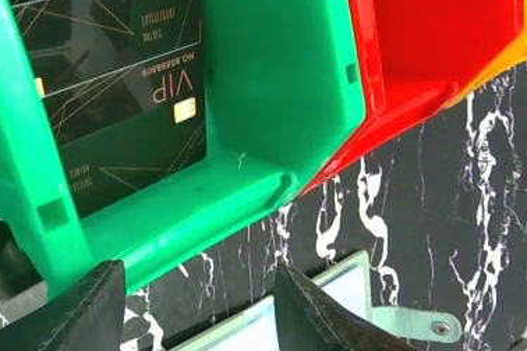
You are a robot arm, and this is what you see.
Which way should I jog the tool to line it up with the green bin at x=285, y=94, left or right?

Right

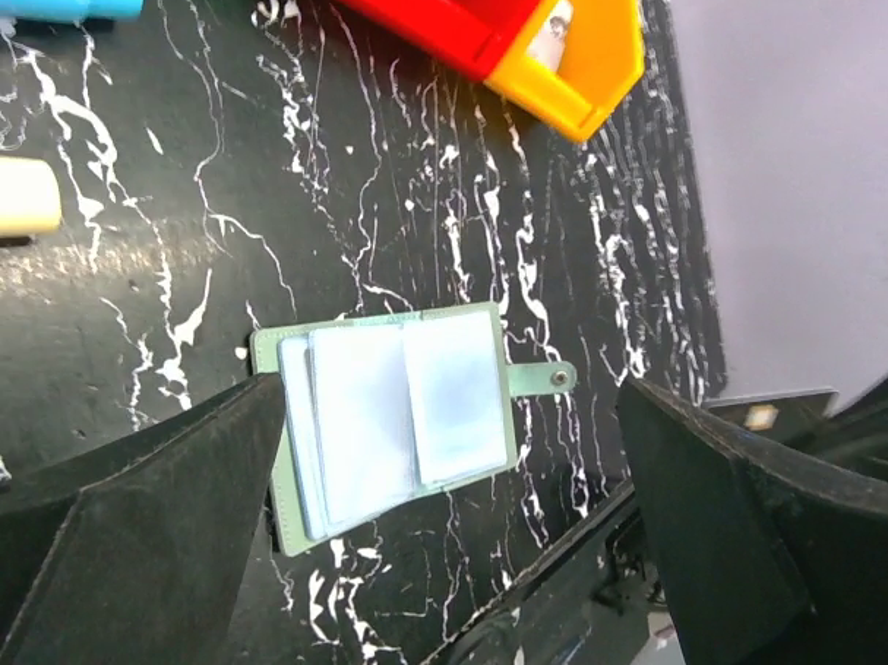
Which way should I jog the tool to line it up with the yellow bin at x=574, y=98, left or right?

Right

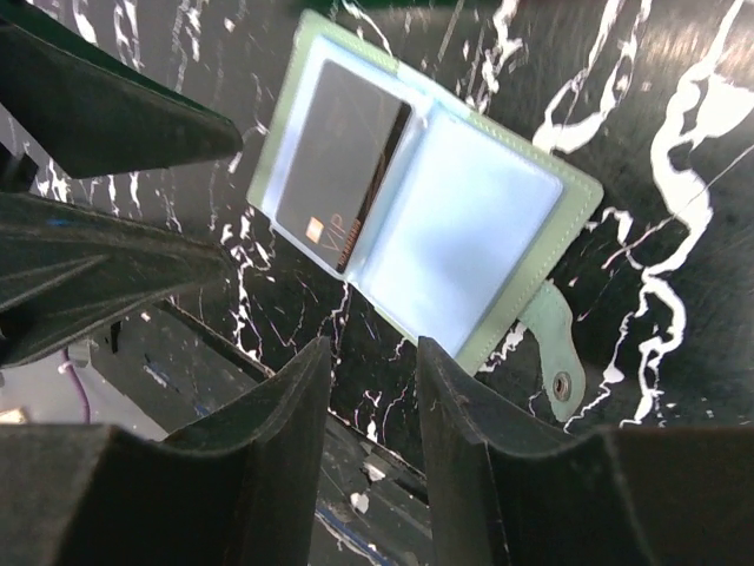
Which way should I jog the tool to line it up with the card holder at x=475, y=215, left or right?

Right

